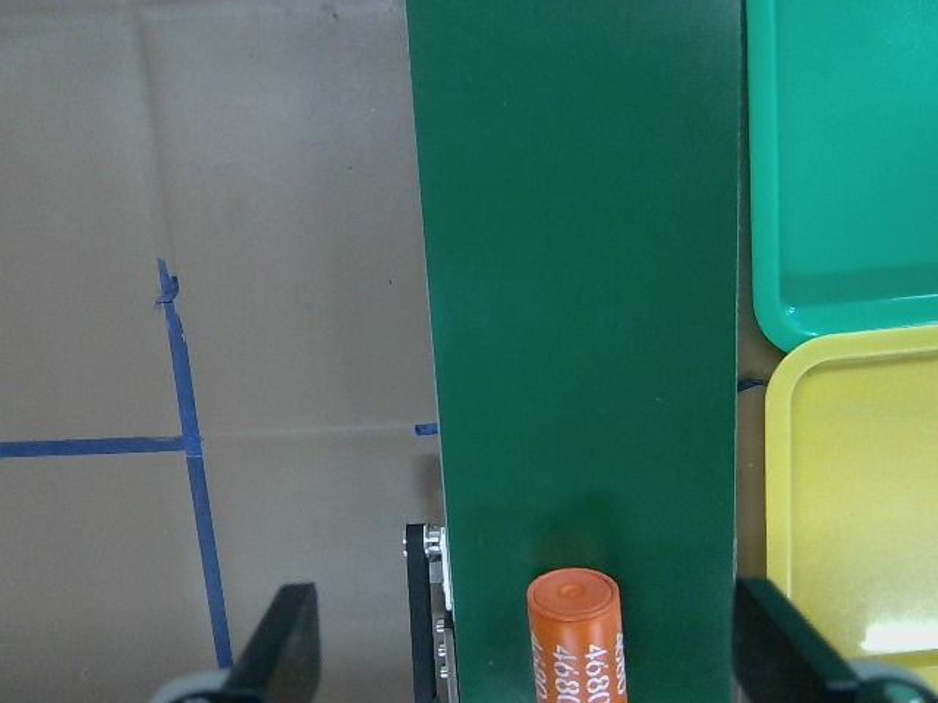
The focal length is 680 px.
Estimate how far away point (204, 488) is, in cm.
42.0
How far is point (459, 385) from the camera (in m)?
0.331
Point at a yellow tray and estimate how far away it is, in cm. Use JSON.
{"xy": [852, 402], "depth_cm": 40.3}
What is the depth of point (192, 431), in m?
0.413
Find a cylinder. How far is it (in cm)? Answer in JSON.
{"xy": [575, 611], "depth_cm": 30.9}
